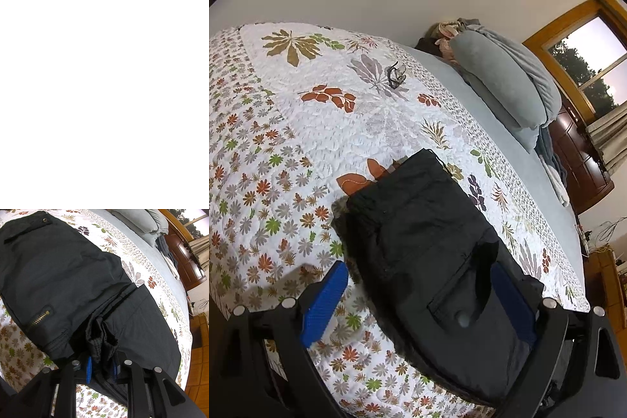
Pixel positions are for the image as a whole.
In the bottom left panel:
How far from the camera would you say the point at (24, 336) is?
Options: 5.7 cm | 18.0 cm | 10.1 cm | 31.9 cm
10.1 cm
What is the distance between the pants at pixel (53, 273) and the brass zipper pocket at pixel (40, 318), measured point to point?
Options: 3.6 cm | 22.0 cm | 6.6 cm | 12.1 cm
6.6 cm
Check whether the distance from the camera to the brass zipper pocket at pixel (40, 318) is below 20 cm.
Options: No | Yes
Yes
So how far is the point at (26, 353) from the point at (24, 336)?
Options: 1.2 cm | 0.6 cm | 2.4 cm
2.4 cm
Compare the pants at pixel (53, 273) with the point at (110, 268): which one is closer to the camera?
Options: the pants at pixel (53, 273) | the point at (110, 268)
the pants at pixel (53, 273)
